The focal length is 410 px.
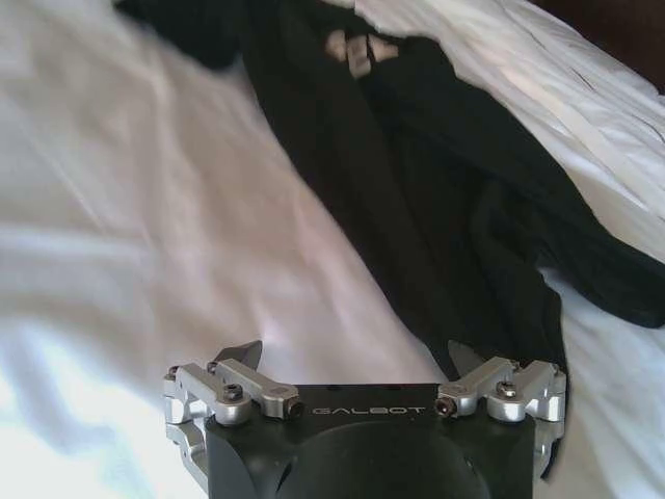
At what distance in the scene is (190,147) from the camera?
28.9 centimetres

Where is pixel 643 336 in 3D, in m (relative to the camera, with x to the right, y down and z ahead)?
(0.297, 0.077, 0.389)

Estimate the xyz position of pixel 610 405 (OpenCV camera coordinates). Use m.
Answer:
(0.215, 0.117, 0.314)

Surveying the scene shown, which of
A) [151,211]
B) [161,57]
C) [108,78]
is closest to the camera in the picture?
[151,211]

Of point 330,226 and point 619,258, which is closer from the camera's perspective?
point 330,226

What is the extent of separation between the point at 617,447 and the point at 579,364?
2.51 inches

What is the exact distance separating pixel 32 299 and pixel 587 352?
39.1 centimetres

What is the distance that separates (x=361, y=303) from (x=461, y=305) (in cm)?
8.8

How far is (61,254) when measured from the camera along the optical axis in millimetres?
193

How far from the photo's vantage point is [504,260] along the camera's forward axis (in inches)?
13.37

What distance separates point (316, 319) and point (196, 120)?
0.620 feet

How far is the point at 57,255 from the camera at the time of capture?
0.192m

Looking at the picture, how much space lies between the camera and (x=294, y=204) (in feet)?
0.992

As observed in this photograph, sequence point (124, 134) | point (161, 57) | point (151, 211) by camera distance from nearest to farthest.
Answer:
point (151, 211) < point (124, 134) < point (161, 57)

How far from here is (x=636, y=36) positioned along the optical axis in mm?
1571

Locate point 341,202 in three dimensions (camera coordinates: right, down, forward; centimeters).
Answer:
(0.6, -4.0, 31.1)

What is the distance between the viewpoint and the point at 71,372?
0.166 m

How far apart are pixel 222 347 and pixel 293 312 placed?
4.7cm

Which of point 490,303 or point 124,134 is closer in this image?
point 124,134

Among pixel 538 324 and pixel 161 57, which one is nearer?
pixel 538 324

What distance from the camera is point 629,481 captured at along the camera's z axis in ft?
0.892

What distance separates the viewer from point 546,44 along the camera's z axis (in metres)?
0.980

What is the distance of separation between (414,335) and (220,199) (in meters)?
0.153
